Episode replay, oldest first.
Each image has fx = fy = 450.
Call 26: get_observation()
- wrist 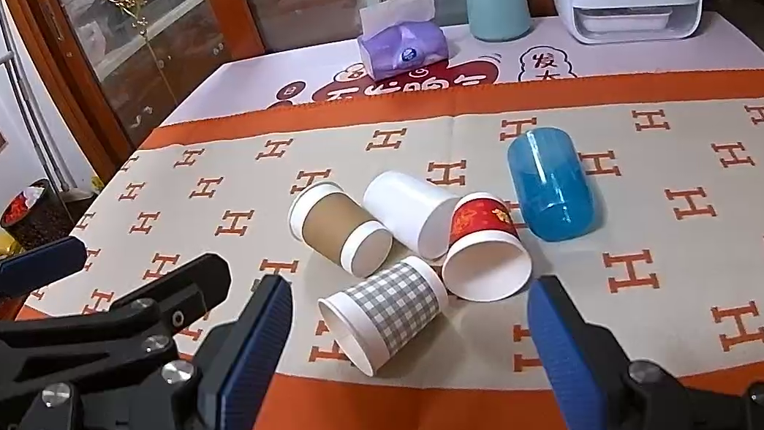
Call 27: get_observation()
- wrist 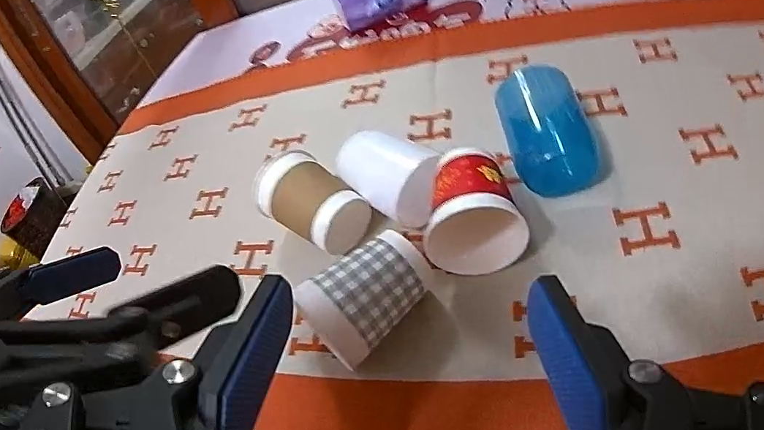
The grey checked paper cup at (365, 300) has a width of 59 millimeters.
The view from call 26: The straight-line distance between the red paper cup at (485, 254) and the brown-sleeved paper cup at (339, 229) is 133 millimeters.
